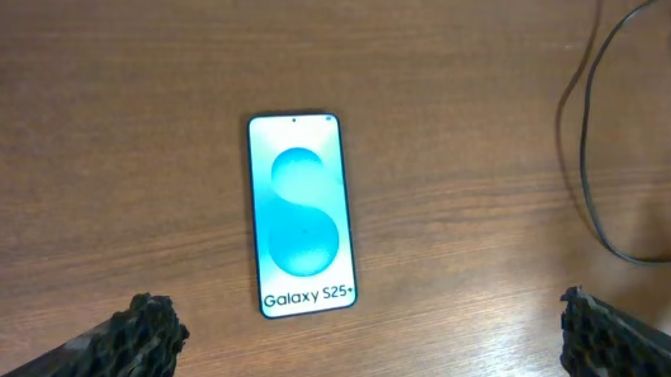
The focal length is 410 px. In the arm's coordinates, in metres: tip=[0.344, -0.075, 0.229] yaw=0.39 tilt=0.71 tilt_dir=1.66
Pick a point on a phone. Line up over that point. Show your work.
Phone: pixel (303, 244)
Going straight down, the gripper lands at: (296, 278)
Offset right in the image ≈ 0.004 m
Offset up in the image ≈ 0.025 m
Image right, in the arm's axes = (cos(yaw), sin(yaw)) = (cos(0.39), sin(0.39)) = (0.925, 0.380)
Image up, in the arm's axes = (-sin(yaw), cos(yaw)) = (-0.380, 0.925)
Move = offset right · image right + offset up · image up = 0.004 · (0.925, 0.380) + 0.025 · (-0.380, 0.925) = (-0.006, 0.025) m
New position = tip + move = (0.344, -0.075) + (-0.006, 0.025) = (0.338, -0.050) m
Distance to move = √((-0.006)² + 0.025²) = 0.026 m
Lined up already (within 0.02 m)? 0.026 ≥ 0.02, so no
